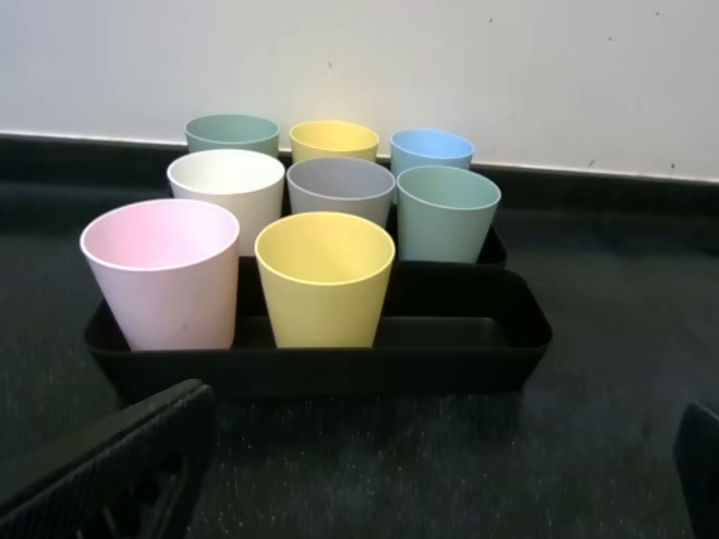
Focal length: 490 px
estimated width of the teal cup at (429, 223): 67 mm
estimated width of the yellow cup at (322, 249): 64 mm
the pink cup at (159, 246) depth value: 276 mm
